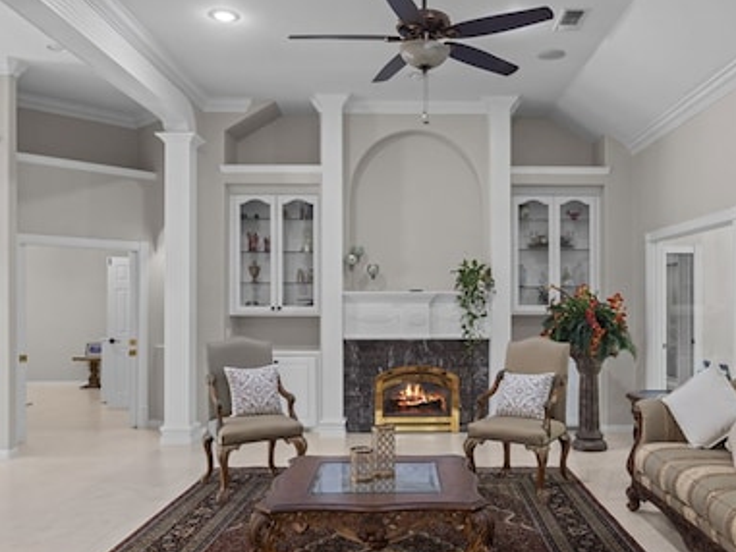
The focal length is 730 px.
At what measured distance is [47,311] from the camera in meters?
12.4

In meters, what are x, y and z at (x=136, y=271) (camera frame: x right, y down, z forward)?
(-2.44, -0.05, 7.94)

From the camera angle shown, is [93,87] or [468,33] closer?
[468,33]

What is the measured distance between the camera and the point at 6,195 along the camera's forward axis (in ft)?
21.5

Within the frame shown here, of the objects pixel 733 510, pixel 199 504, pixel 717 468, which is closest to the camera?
pixel 733 510

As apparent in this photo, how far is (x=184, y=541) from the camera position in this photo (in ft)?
13.5

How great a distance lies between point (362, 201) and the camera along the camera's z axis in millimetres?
7585

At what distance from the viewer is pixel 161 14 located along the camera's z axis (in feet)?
17.0

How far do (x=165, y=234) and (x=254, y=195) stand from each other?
0.97 meters

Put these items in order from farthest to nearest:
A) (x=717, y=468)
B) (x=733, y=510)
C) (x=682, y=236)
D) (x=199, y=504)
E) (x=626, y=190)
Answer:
(x=626, y=190) > (x=682, y=236) > (x=199, y=504) > (x=717, y=468) > (x=733, y=510)

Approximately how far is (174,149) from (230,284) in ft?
4.65

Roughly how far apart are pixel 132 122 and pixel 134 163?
1.44 ft

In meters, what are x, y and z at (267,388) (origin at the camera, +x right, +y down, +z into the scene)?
(-0.75, 0.85, 5.57)

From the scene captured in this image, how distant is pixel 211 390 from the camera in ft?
18.0

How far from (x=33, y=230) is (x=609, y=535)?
5842mm

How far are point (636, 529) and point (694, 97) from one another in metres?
3.30

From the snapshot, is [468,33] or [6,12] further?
[6,12]

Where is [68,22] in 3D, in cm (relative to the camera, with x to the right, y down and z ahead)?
(-178, -152, 452)

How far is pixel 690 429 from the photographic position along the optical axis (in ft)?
13.5

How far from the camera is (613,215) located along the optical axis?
7253 millimetres

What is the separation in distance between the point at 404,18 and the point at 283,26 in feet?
7.19

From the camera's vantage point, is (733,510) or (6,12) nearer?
(733,510)

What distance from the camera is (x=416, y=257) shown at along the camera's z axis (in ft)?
24.9
